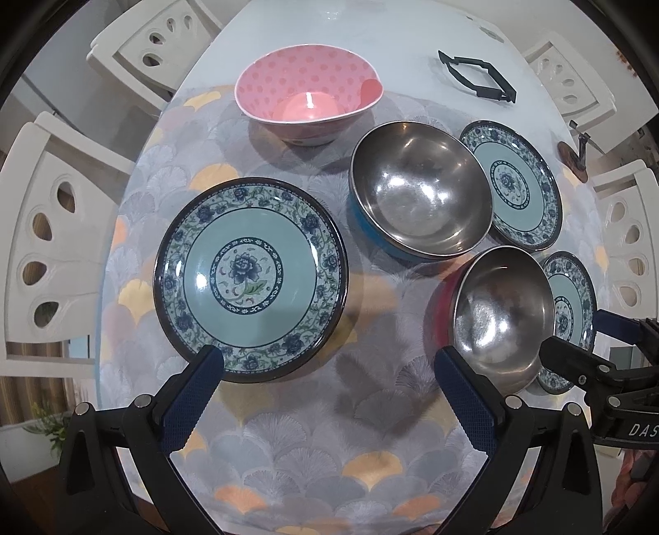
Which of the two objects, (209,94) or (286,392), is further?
(209,94)

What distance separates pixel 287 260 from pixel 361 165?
0.101 meters

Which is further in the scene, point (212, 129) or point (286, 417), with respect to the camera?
point (212, 129)

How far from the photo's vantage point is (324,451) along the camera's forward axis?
18.6 cm

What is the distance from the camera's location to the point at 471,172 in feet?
0.635

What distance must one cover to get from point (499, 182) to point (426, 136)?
4.87 inches

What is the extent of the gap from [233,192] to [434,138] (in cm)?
19.1

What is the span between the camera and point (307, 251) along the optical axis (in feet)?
0.700

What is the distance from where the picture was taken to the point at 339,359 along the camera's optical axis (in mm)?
200

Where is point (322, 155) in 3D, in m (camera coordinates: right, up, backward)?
(-0.004, 0.118, -0.230)

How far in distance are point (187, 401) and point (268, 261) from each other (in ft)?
0.505

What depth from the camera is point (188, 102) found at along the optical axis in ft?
0.784

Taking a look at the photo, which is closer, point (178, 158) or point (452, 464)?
point (452, 464)

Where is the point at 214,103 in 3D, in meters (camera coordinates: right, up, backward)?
(-0.139, 0.214, -0.239)

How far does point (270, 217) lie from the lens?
0.216m

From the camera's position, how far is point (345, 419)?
0.192 metres

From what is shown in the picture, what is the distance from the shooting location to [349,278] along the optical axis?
21.2 cm
